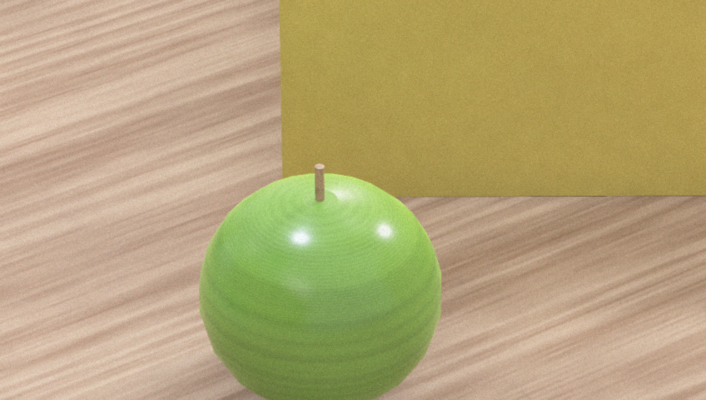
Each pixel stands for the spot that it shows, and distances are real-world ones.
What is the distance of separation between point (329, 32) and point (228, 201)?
65mm

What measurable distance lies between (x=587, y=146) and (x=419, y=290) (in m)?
0.118

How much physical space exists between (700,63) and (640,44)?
0.74 inches

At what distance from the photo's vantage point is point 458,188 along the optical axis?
0.825 meters

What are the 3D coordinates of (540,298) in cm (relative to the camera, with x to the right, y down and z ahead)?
(5.3, 2.8, 78.6)

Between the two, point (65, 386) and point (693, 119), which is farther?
point (693, 119)

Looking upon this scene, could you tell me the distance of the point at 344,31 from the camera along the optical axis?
79.5 centimetres

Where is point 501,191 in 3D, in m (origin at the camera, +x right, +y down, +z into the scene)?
(0.044, -0.003, 0.826)

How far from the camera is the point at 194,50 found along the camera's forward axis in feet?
2.945

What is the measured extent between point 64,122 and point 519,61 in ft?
0.495

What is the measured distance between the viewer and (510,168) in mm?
821

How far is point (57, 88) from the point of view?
87.8cm

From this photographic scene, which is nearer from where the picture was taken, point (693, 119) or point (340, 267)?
point (340, 267)

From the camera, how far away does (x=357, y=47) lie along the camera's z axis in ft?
2.618

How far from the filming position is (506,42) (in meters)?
0.797

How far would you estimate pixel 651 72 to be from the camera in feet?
2.635

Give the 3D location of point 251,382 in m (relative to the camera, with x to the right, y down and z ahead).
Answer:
(-0.026, 0.047, 0.724)

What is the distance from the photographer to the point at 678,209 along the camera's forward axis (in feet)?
2.698

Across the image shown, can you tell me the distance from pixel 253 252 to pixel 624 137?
15.0 cm

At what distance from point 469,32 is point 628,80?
0.160 feet

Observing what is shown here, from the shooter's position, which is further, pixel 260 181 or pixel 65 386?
pixel 260 181
